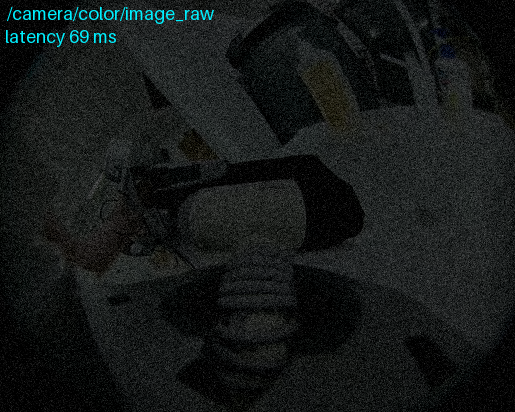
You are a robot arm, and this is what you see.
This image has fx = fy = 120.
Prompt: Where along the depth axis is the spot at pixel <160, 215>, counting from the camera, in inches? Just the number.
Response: 5.6

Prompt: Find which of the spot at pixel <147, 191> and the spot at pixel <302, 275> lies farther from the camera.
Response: spot at pixel <147, 191>

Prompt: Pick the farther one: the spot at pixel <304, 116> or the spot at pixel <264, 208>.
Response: spot at pixel <304, 116>

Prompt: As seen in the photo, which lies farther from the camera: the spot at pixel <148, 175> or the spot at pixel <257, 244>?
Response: spot at pixel <148, 175>

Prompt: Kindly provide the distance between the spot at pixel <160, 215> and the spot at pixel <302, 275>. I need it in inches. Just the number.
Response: 7.3

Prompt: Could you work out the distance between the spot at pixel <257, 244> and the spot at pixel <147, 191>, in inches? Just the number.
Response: 6.5

